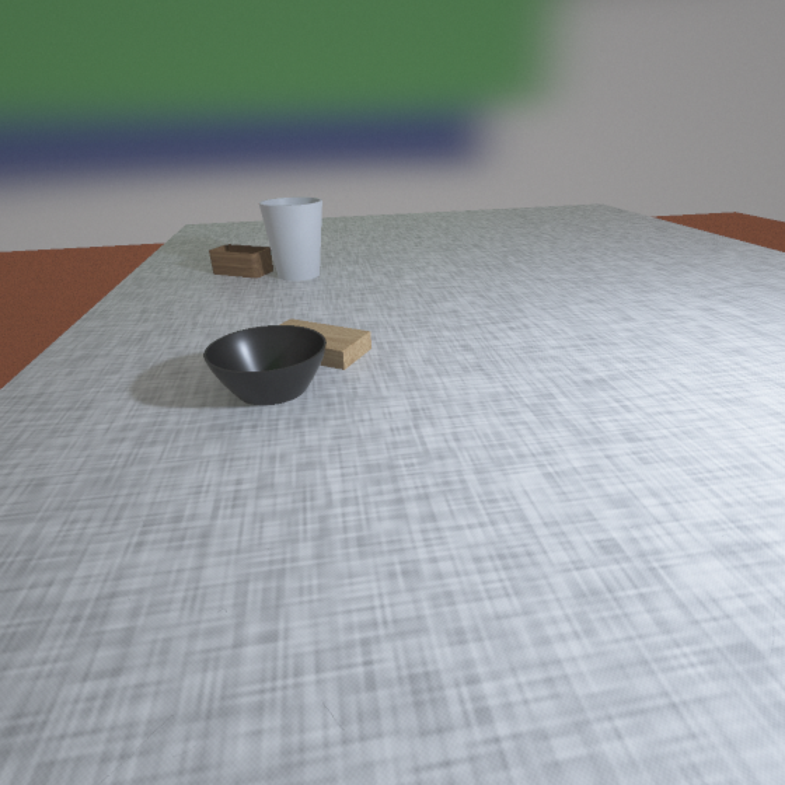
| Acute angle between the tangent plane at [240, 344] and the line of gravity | 22 degrees |
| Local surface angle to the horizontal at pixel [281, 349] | 62 degrees |
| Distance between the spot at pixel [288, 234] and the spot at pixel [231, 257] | 10.7 cm |
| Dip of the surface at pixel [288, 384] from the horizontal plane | 63 degrees |
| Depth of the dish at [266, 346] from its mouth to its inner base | 3.6 cm |
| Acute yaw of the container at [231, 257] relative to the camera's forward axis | 68 degrees |
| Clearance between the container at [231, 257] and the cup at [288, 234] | 1.5 cm |
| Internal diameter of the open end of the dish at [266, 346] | 9.2 cm |
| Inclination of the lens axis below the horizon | 28 degrees |
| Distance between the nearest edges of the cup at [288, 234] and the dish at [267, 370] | 26.9 cm |
